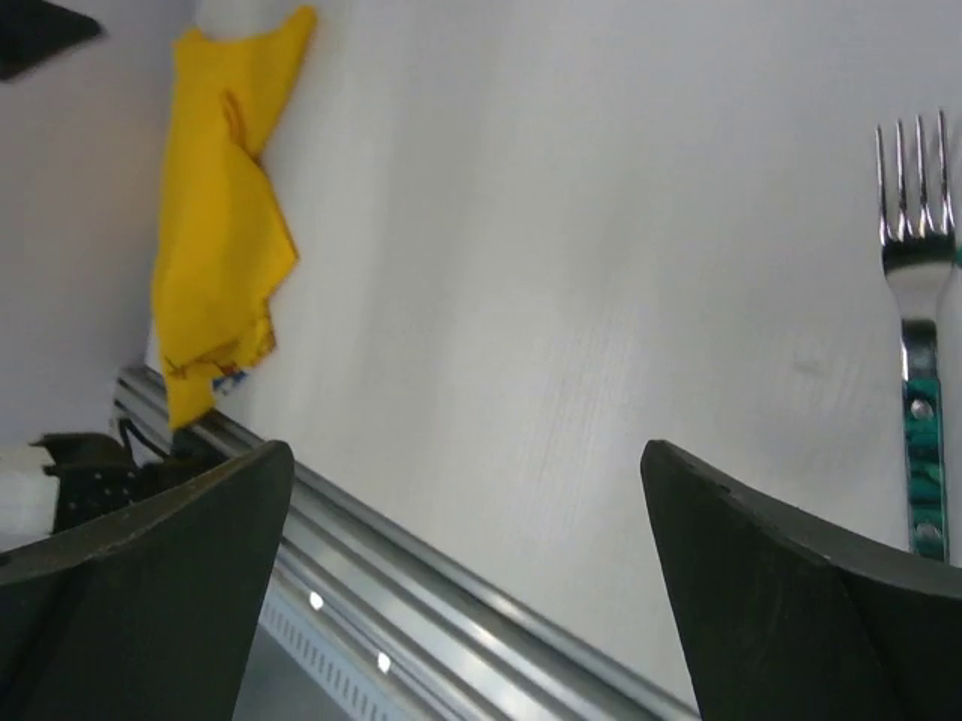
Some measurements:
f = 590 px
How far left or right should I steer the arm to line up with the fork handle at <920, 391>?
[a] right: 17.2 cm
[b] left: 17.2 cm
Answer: [a]
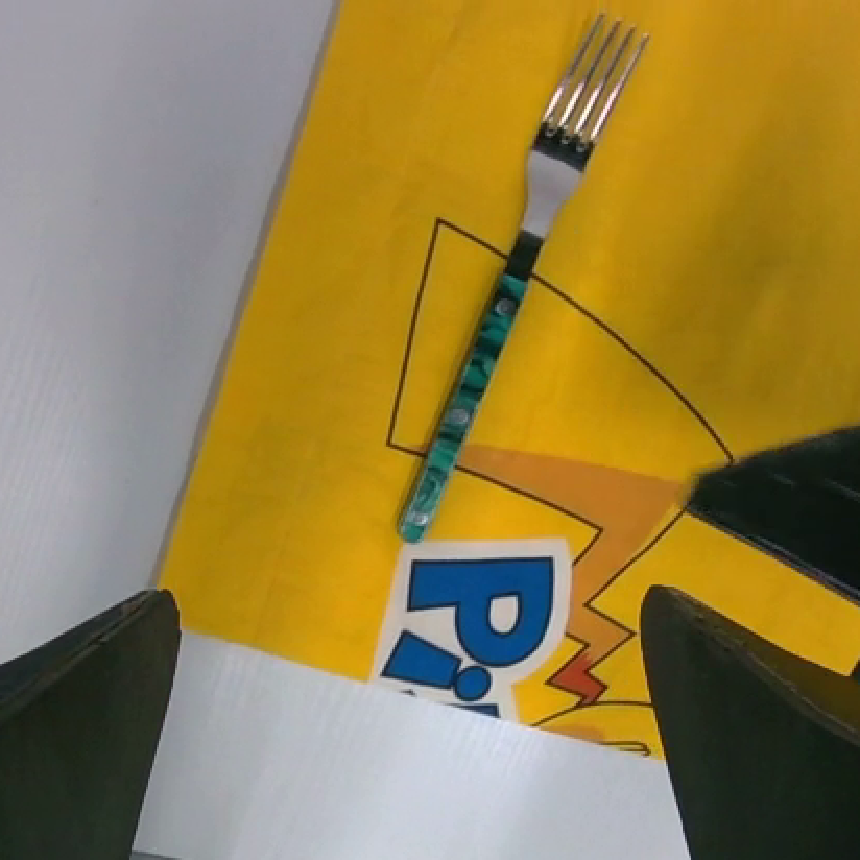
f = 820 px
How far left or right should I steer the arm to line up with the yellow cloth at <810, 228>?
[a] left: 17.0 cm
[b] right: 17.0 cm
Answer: [b]
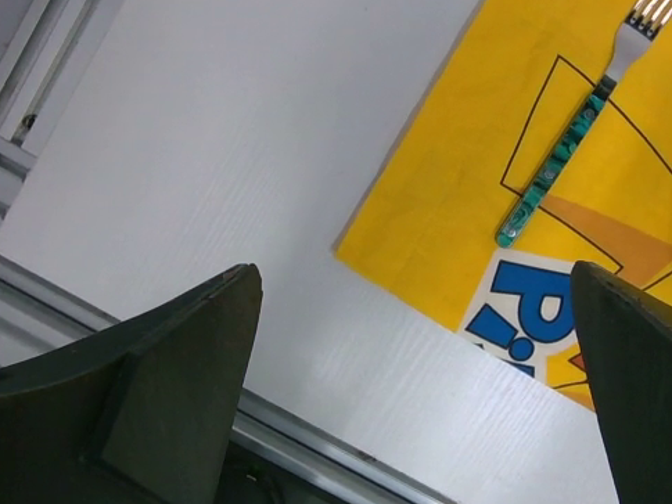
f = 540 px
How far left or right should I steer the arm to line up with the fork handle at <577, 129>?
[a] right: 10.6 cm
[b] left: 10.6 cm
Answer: [a]
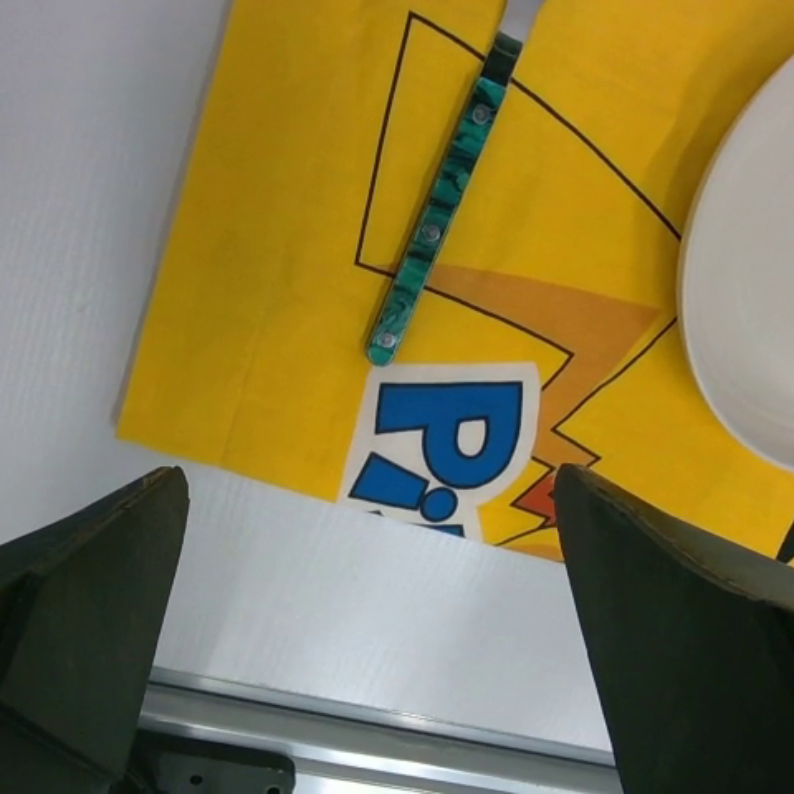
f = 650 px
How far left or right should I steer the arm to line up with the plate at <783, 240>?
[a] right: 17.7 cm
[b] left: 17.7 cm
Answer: [a]
